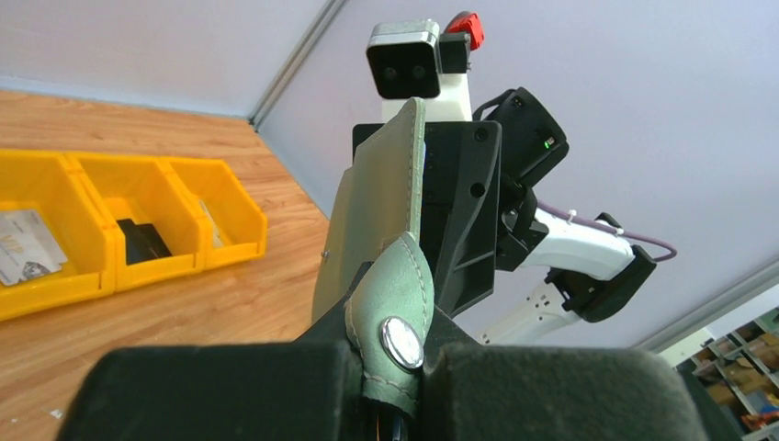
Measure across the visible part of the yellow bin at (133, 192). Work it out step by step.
True size ≈ 18.3 cm
Edges: (122, 155), (169, 277)
Size in pixels = √((169 - 122)² + (277 - 155)²) = 131 px
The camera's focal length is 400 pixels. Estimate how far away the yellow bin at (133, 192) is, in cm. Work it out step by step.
Depth = focal length · true size / size in pixels = 400 · 18.3 / 131 = 55.9 cm
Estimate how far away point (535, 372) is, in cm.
3.2
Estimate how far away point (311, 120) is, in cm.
102.4
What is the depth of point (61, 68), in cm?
62.5
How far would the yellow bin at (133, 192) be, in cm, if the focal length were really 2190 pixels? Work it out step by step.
Depth = focal length · true size / size in pixels = 2190 · 18.3 / 131 = 305.9 cm
